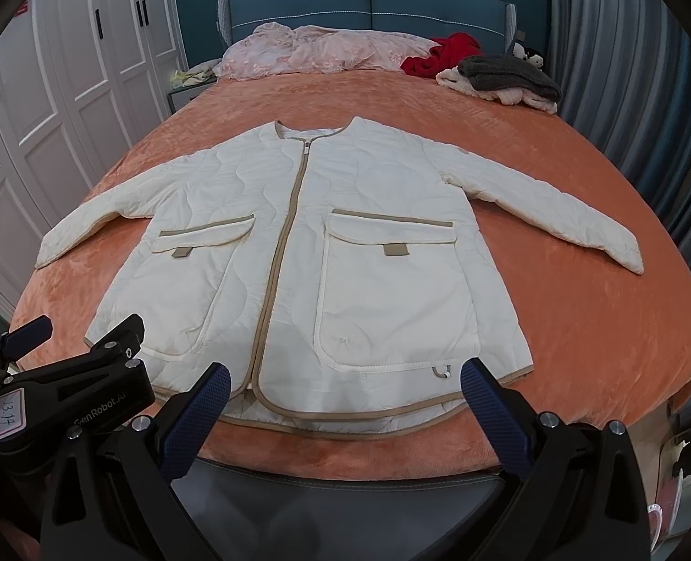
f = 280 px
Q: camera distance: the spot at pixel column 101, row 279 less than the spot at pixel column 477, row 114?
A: yes
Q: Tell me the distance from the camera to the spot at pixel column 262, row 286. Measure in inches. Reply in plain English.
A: The camera sees the spot at pixel column 262, row 286 at a depth of 11.7 inches.
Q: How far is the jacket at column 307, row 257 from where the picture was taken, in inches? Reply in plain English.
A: The camera is separated from the jacket at column 307, row 257 by 12.6 inches.
